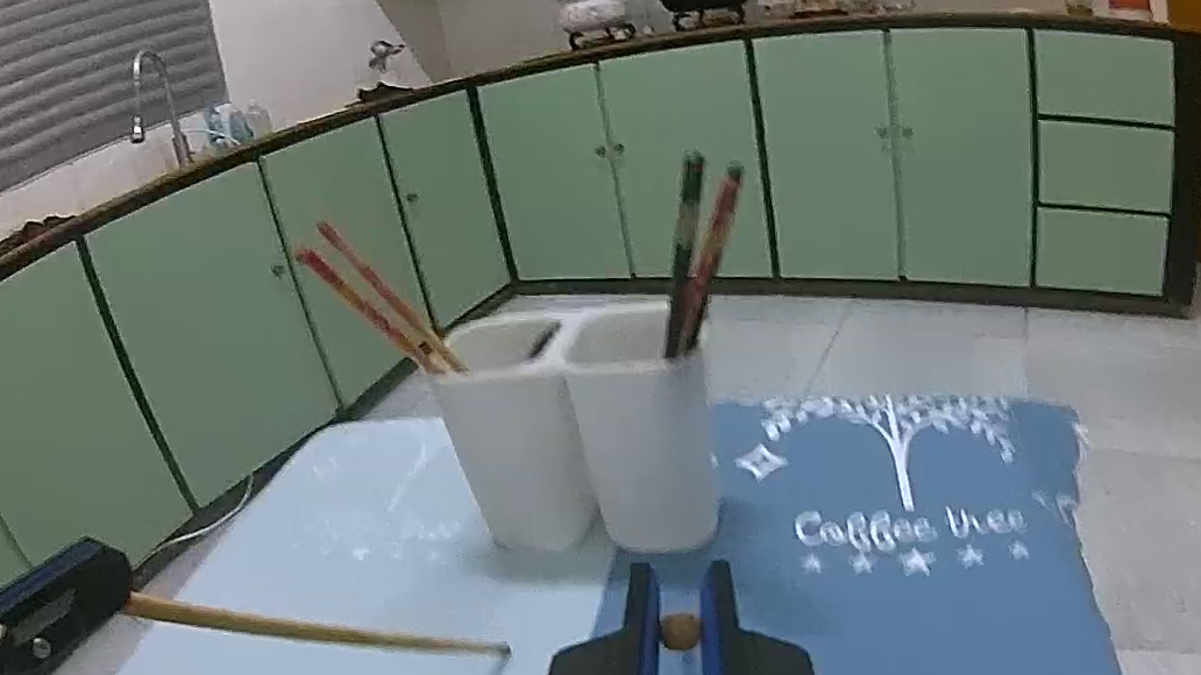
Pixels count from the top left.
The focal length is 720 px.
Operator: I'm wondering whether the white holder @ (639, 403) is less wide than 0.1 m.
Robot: Yes
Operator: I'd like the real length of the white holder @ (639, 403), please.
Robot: The maximum extent of the white holder @ (639, 403) is roughly 0.143 m.
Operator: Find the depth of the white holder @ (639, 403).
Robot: The white holder @ (639, 403) has a depth from the camera of 0.353 m.
